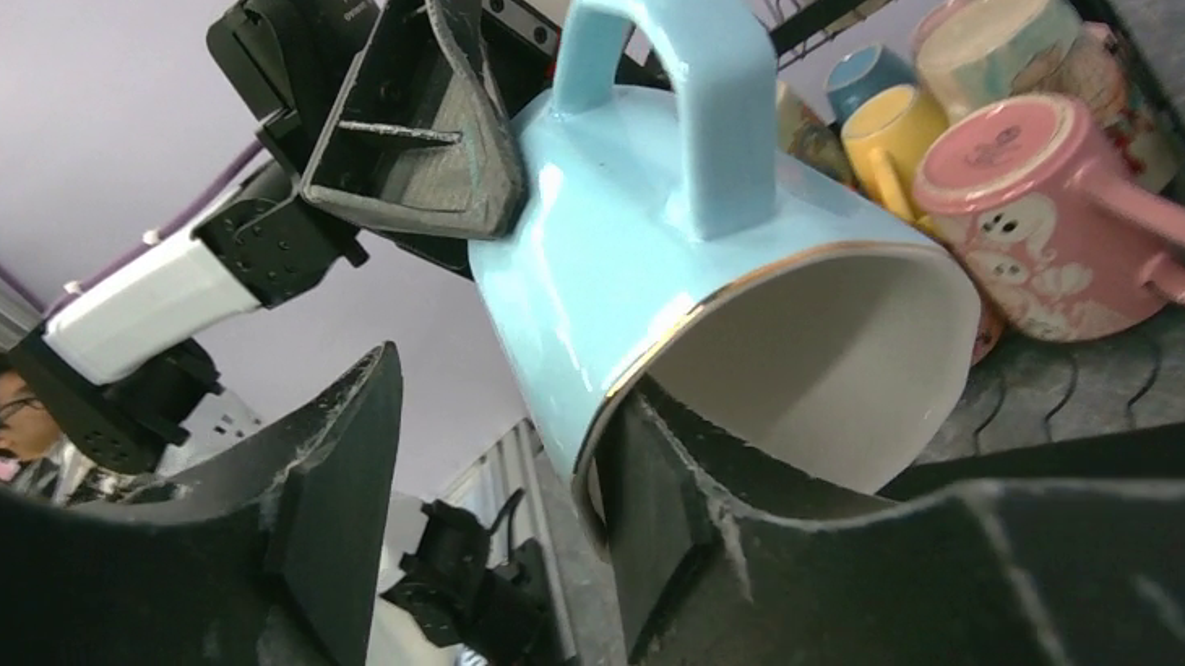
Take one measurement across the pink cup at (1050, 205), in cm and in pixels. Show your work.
Physical size ≈ 13.9 cm
Opposite edges: (974, 113), (1145, 319)
Size in the image = √((1145 − 974)² + (319 − 113)²) = 268 px
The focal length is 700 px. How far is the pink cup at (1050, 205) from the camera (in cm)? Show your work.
Distance = focal length × physical size ÷ size in the image = 700 × 13.9 ÷ 268 = 36.3 cm
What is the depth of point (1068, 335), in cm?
39.2
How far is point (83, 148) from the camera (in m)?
0.743
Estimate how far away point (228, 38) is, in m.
0.295
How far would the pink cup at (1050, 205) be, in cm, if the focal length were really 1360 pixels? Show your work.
Distance = focal length × physical size ÷ size in the image = 1360 × 13.9 ÷ 268 = 70.5 cm
